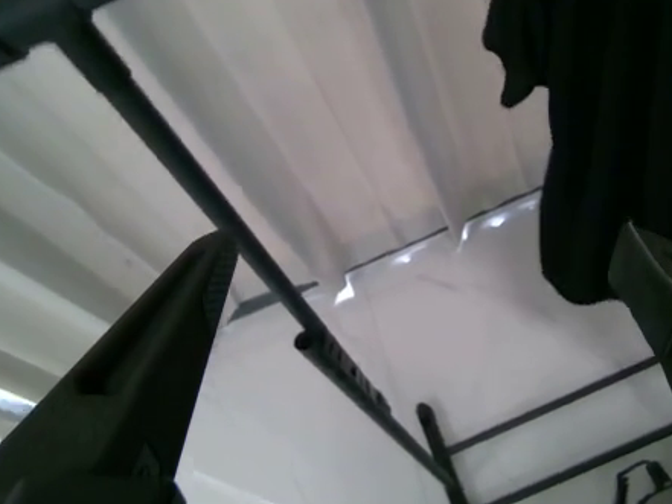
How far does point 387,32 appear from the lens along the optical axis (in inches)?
42.35

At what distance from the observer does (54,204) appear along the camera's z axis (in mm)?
1216

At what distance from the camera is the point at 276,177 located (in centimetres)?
129.8

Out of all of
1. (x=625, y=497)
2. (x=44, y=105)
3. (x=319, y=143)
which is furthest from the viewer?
(x=319, y=143)

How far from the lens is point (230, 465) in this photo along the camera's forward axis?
132.3 centimetres

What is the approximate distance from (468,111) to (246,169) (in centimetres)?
59.1

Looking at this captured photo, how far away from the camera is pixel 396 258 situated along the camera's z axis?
1.500 m

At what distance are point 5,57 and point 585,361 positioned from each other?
3.931 feet

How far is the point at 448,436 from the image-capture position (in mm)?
1144

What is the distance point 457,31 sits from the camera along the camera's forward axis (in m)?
1.105

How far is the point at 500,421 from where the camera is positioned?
3.664 ft

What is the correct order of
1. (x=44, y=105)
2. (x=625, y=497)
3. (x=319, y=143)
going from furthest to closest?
1. (x=319, y=143)
2. (x=44, y=105)
3. (x=625, y=497)

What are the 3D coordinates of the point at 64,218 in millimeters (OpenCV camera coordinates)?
(-646, -81, 1248)

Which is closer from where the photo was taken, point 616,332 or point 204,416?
point 616,332

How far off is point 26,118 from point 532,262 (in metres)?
1.245

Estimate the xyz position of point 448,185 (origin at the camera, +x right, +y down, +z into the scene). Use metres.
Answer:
(0.322, -0.189, 1.368)

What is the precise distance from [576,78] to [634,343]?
81.7cm

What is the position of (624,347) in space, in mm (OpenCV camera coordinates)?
(685, 229, 1100)

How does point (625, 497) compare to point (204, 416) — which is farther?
point (204, 416)

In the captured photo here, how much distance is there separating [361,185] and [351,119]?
21.3cm

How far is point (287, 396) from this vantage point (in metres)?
1.378

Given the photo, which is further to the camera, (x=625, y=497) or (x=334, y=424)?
(x=334, y=424)

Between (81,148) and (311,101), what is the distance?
0.528 m
